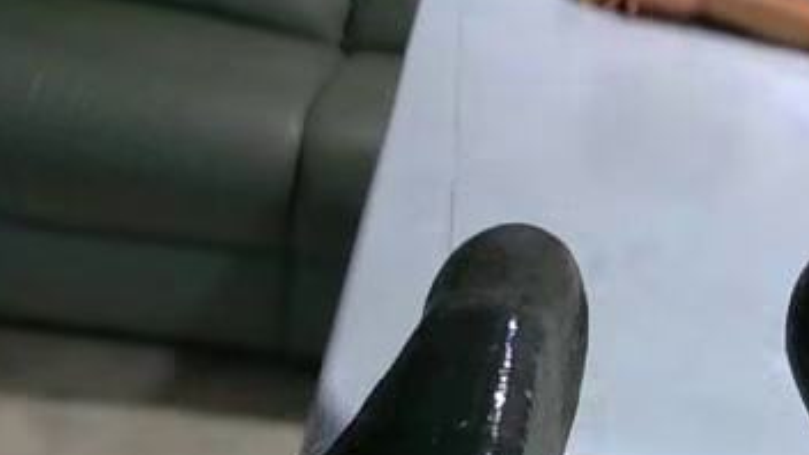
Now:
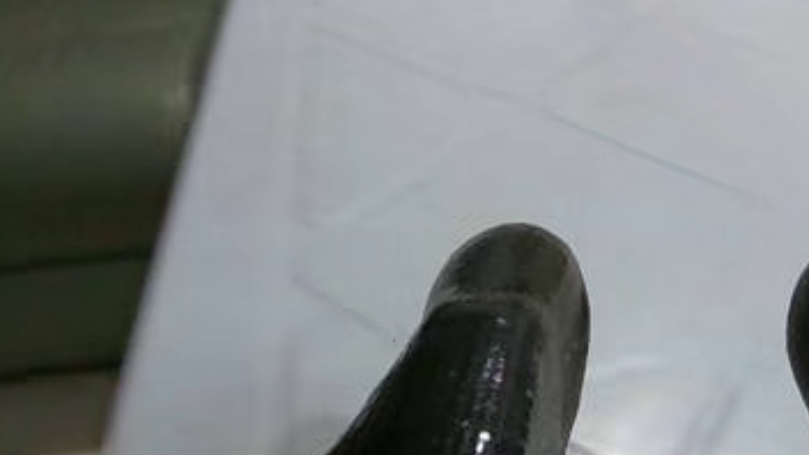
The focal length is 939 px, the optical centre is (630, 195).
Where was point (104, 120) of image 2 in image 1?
[232, 133]
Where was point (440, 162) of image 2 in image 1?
[533, 147]
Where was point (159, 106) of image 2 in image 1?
[280, 135]
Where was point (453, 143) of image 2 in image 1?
[542, 142]
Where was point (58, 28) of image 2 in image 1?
[207, 58]
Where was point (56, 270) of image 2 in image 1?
[153, 245]
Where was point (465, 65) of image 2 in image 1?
[552, 109]
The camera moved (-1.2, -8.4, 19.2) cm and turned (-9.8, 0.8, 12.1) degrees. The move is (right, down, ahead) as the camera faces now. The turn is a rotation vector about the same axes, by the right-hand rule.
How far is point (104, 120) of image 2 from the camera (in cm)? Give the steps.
In image 1: (232, 133)
Lens distortion: small
With the camera's turn undone = (232, 133) rotated by (9.8, -0.8, -12.1) degrees = (188, 58)
Shift in x = 188 - 104 = 84 px
Pixels from centre = 188 - 630 = -442 px
Depth = (focal length * move right - pixels from centre * move ahead) / shift = (939 * (-1.2) - (-442) * 19.2) / 84 = (-1126.8 - (-8486.4)) / 84 = 7359.6 / 84 = 87.6 cm
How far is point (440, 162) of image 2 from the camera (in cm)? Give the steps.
In image 1: (533, 147)
Lens distortion: small
With the camera's turn undone = (533, 147) rotated by (9.8, -0.8, -12.1) degrees = (492, 8)
Shift in y = 8 - 162 = -154 px
Pixels from centre = 8 - 195 = -187 px
Depth = (focal length * move down - pixels from centre * move ahead) / shift = (939 * (-8.4) - (-187) * 19.2) / (-154) = (-7887.6 - (-3590.4)) / (-154) = -4297.2 / (-154) = 27.9 cm
